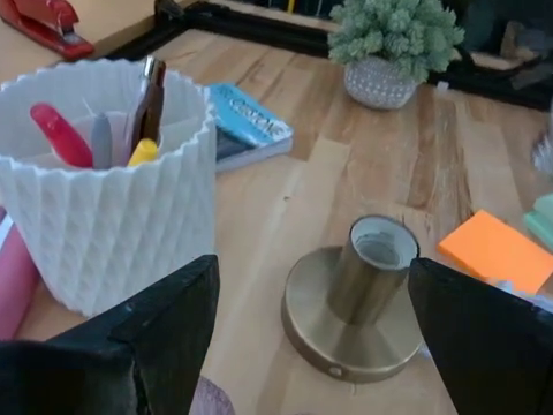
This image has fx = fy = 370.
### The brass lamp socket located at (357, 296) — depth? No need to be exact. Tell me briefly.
I'd estimate 23 centimetres.

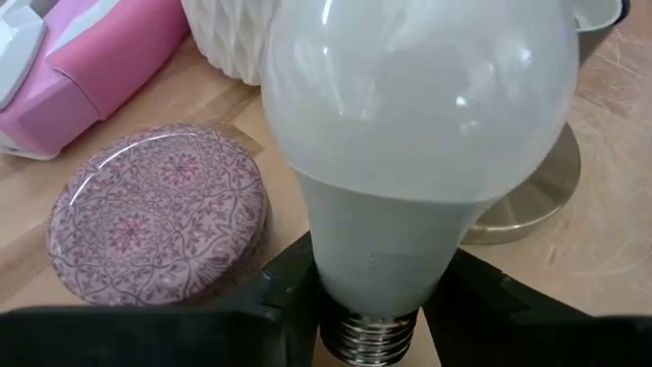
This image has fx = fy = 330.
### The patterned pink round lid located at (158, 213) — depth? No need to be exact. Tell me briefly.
I'd estimate 9 centimetres.

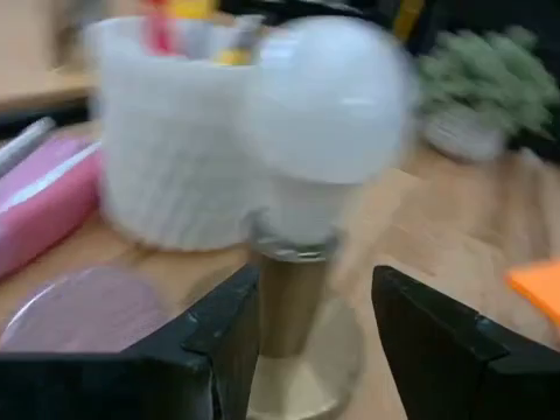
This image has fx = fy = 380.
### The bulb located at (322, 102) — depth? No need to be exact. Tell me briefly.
I'd estimate 11 centimetres.

